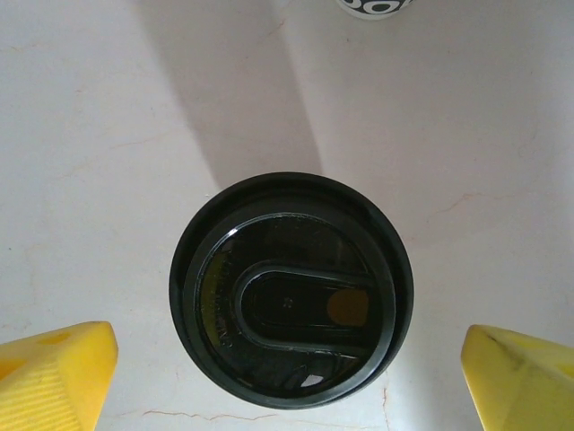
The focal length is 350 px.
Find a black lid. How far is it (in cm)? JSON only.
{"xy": [291, 277], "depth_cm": 11.6}
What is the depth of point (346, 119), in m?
0.229
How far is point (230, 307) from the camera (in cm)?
11.6
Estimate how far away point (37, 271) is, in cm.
25.0
